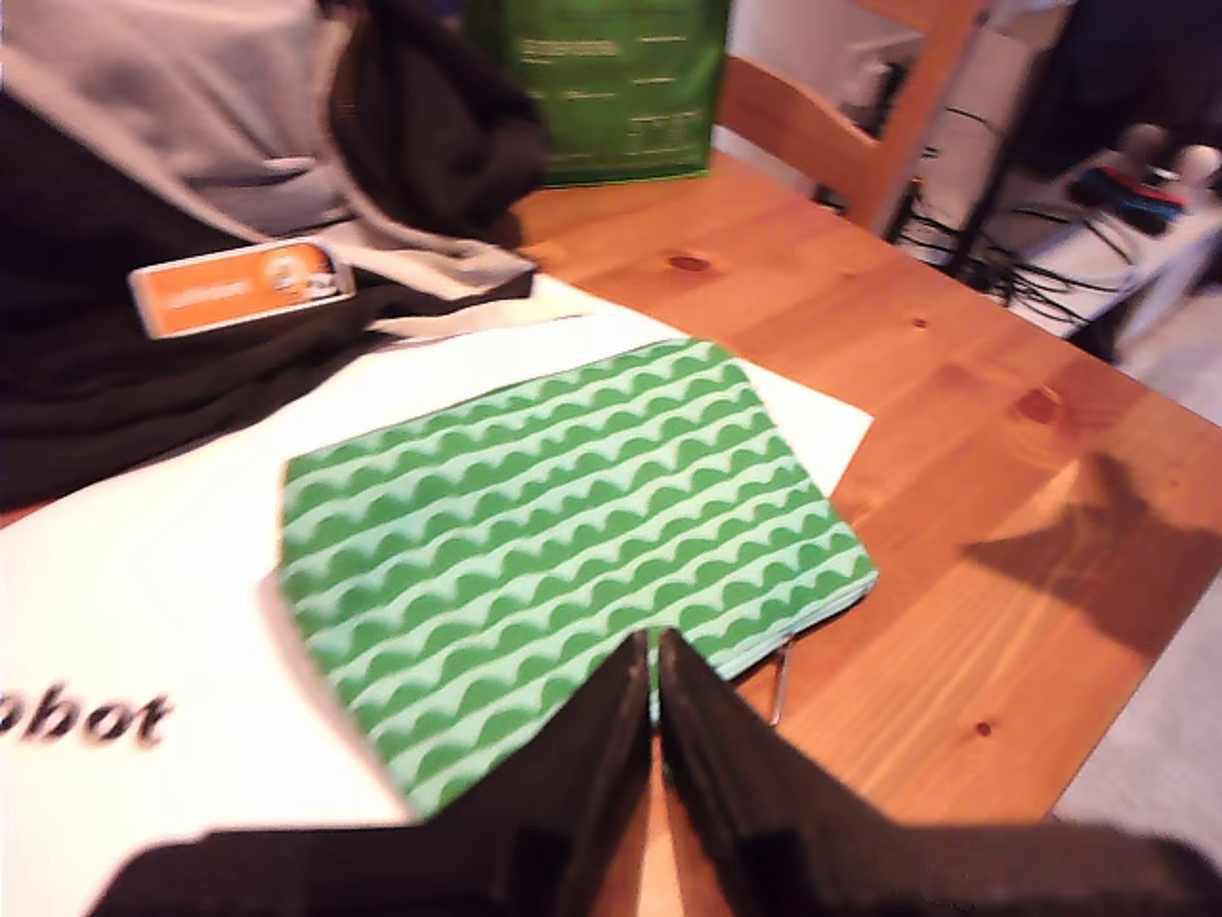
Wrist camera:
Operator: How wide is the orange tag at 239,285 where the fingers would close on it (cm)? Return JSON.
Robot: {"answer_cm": 3.8}
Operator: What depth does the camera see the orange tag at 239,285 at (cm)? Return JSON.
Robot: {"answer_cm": 45.0}
